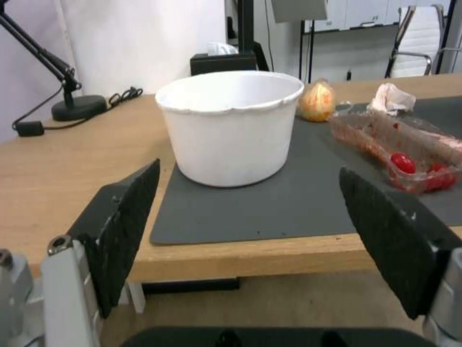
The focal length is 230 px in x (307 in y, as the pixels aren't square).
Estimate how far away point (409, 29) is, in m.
2.180
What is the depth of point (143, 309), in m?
1.165
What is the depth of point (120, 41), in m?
0.800
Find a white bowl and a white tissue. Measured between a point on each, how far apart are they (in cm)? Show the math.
White bowl: pixel (230, 119), depth ~ 28.2 cm
White tissue: pixel (390, 99), depth ~ 54.8 cm
Offset in the image plane ~ 38.9 cm
Depth offset = 54.8 - 28.2 = 26.6 cm
Distance = sqrt(offset in the image plane**2 + depth offset**2) = sqrt(38.9**2 + 26.6**2) = 47.1 cm
